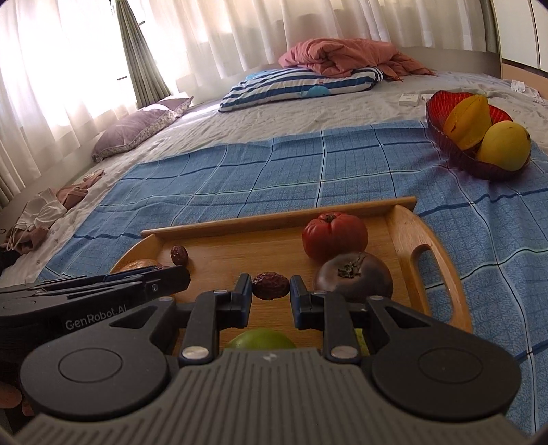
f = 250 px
**Question:** If I drew a straight line from the surface at column 209, row 201 to the surface at column 171, row 52, how long would it be (meters)? Just the number.
**Answer:** 1.549

**Question:** If I drew a straight line from the surface at column 254, row 203 to the surface at column 163, row 21, how long would it be (meters)? Just the number.
**Answer:** 1.676

**Question:** If I drew a straight line from the surface at column 481, row 166 to the surface at column 248, row 115, how long would it be (meters)? Just the number.
**Answer:** 0.805

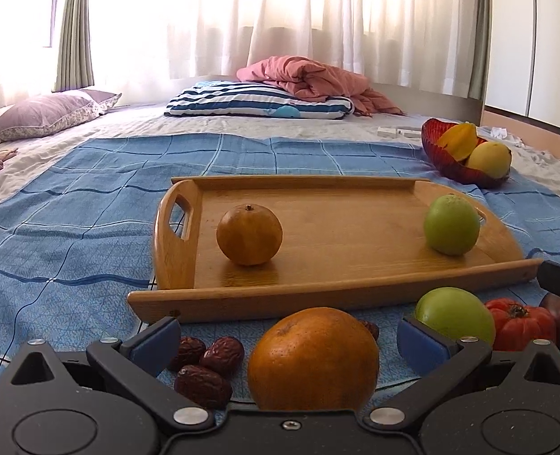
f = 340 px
**Question:** If I drew a straight line from the surface at column 332, row 412 to the surface at column 250, row 282, how long would it be (meters)? Just the number.
**Answer:** 0.205

**Question:** If I drew a straight line from the surface at column 77, row 194 to the surface at column 51, row 58, how long would it be (meters)? Just the number.
**Answer:** 1.451

**Question:** If I drew a straight line from the surface at column 116, row 263 to the surface at column 420, row 330, how long would it be (meters)? Just the number.
**Answer:** 0.259

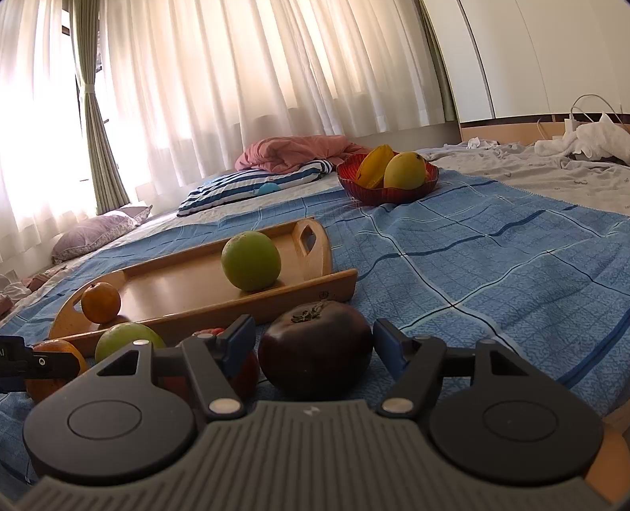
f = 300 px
**Question:** If I drew a straight line from the surface at column 548, row 162 to the surface at column 158, row 87, how long would it be (meters)? Just the number.
**Answer:** 2.038

**Question:** If I drew a straight line from the surface at column 515, row 206 to the surface at column 240, row 237, how long would it be (meters)? Just the number.
**Answer:** 0.362

**Question:** If I drew a straight line from the surface at column 292, row 110 to the surface at column 368, row 35, how long would it be (meters)? Just the number.
**Answer:** 0.730

